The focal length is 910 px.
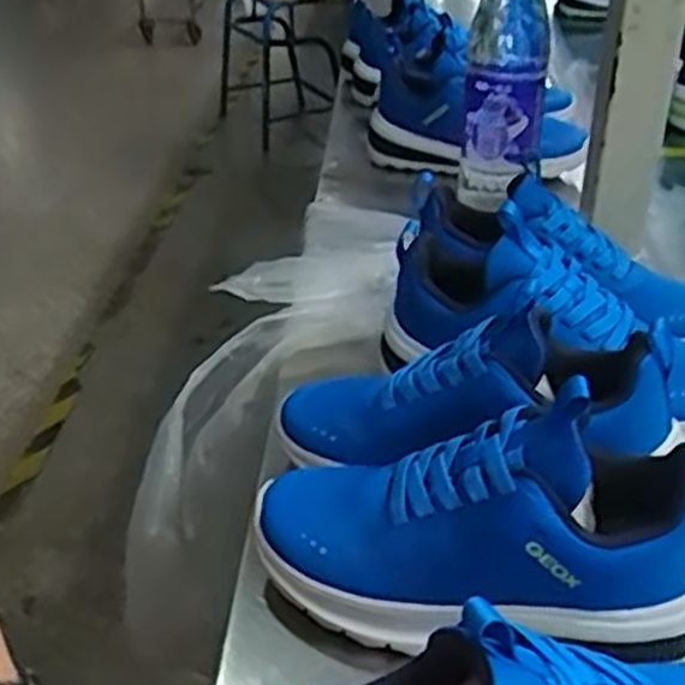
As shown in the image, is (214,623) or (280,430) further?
(214,623)

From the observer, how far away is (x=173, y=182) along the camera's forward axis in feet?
8.732

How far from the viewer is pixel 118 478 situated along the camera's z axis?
165.3cm

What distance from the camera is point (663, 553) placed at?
1.220 ft

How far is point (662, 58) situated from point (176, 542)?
0.446 metres

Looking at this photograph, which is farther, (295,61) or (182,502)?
(295,61)

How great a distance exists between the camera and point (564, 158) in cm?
85.9

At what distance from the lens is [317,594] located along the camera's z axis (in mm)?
413

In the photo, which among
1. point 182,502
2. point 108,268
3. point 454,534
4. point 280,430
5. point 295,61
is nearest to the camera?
point 454,534

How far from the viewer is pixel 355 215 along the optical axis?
77.9 cm

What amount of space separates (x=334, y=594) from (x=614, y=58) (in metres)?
0.379

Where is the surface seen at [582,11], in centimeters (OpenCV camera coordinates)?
(38.6, -53.4, 146.1)

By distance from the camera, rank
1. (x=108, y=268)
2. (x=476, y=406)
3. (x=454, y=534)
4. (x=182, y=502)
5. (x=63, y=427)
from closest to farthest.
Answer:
(x=454, y=534)
(x=476, y=406)
(x=182, y=502)
(x=63, y=427)
(x=108, y=268)

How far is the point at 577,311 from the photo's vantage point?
52.7 cm

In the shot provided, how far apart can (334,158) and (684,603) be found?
2.113 ft

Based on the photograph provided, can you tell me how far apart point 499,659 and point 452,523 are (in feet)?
0.384

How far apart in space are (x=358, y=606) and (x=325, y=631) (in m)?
0.024

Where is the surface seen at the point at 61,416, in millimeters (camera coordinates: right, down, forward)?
(-546, 144, 1764)

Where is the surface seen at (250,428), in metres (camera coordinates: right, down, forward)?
(-0.063, 0.059, 0.623)

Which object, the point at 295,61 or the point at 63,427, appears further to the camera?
the point at 295,61

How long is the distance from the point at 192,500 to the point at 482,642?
38.4cm

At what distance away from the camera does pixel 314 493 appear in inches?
17.50

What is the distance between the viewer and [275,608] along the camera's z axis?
1.406 ft
